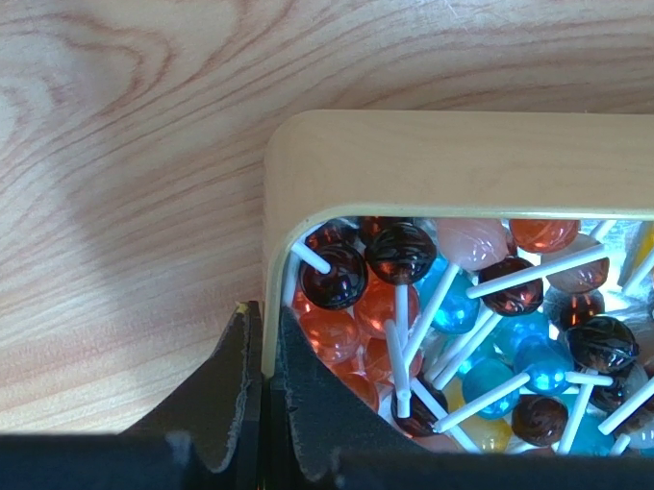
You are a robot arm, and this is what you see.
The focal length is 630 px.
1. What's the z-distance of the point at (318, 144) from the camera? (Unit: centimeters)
12.9 cm.
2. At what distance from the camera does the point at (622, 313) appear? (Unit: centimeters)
17.4 cm.
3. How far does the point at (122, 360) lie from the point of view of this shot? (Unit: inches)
6.8 in.
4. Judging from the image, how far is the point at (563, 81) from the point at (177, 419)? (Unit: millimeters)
127 mm.
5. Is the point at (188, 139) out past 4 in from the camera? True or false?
True.
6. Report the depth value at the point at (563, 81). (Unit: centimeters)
15.8 cm.
